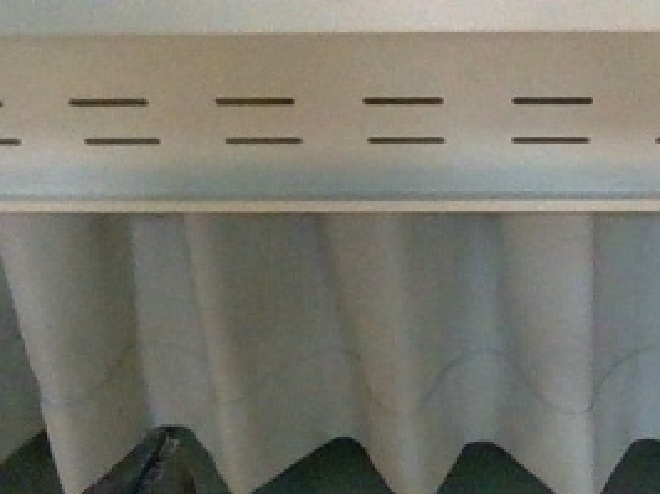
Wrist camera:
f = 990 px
* **point (298, 428) distance from viewpoint:** 815 millimetres
* **lens-to-point (628, 343) distance:** 735 millimetres
* **point (658, 462) distance from point (298, 428):** 301 millimetres
* **camera-to-point (658, 462) distance:** 807 millimetres
